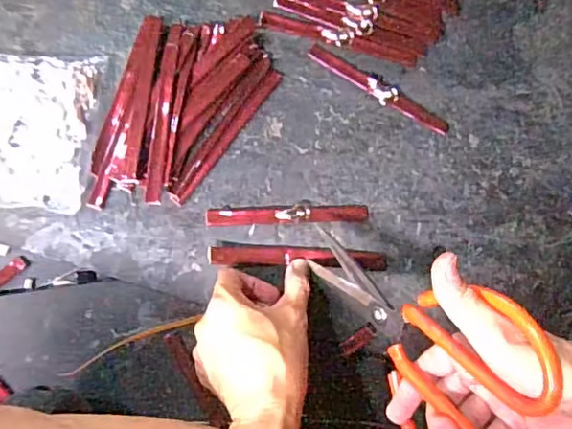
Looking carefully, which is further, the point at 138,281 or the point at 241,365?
the point at 138,281

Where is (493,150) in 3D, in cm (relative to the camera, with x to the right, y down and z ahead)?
(18.8, -5.8, 50.5)

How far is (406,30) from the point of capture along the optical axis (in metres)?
0.509

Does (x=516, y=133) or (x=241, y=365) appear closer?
(x=241, y=365)

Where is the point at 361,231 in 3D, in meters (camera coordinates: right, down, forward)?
(0.066, 0.015, 0.491)

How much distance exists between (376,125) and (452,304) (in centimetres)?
21.9

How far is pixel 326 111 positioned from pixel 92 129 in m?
0.205

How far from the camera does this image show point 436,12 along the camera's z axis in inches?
20.17

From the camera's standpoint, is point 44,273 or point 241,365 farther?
point 44,273

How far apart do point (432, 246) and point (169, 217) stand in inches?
9.13

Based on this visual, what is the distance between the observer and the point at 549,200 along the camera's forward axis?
19.71 inches

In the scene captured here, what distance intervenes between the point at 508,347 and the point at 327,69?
293 mm

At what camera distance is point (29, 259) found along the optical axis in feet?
1.572

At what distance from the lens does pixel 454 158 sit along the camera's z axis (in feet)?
1.653

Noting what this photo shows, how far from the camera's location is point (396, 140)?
1.648 feet

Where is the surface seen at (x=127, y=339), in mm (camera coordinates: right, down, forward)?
(-138, 109, 490)

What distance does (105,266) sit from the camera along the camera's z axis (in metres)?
0.481

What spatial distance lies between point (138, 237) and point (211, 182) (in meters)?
0.078

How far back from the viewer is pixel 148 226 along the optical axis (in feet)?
1.580

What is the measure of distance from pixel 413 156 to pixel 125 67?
0.875ft

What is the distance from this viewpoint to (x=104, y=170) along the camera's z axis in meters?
0.478
